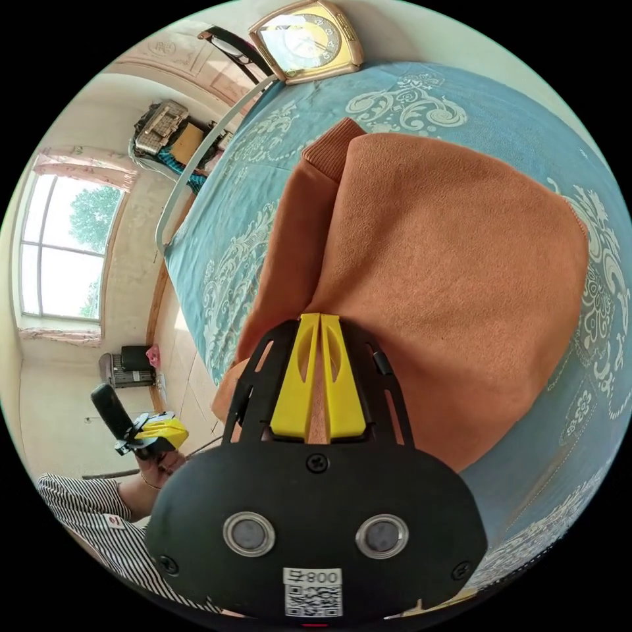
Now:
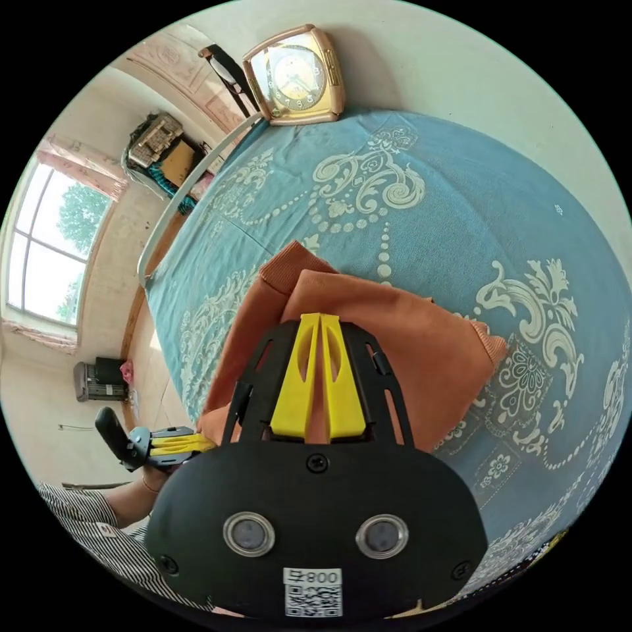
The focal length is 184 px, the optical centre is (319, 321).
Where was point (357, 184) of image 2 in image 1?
[397, 110]
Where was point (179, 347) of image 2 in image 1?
[202, 302]
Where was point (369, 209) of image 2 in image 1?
[416, 127]
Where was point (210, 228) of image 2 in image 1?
[233, 177]
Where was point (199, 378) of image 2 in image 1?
[225, 330]
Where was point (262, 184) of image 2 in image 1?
[288, 127]
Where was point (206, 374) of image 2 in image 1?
[233, 324]
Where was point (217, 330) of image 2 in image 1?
[247, 269]
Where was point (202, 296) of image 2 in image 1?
[228, 240]
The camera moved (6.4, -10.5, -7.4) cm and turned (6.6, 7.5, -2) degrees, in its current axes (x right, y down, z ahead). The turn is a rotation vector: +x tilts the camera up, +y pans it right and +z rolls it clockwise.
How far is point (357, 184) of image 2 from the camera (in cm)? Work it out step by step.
In image 1: (397, 110)
Lens distortion: too large to triangulate
Estimated depth ~ 35.8 cm
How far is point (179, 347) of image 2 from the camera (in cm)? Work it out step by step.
In image 1: (202, 302)
Lens distortion: too large to triangulate
Estimated depth ~ 51.7 cm
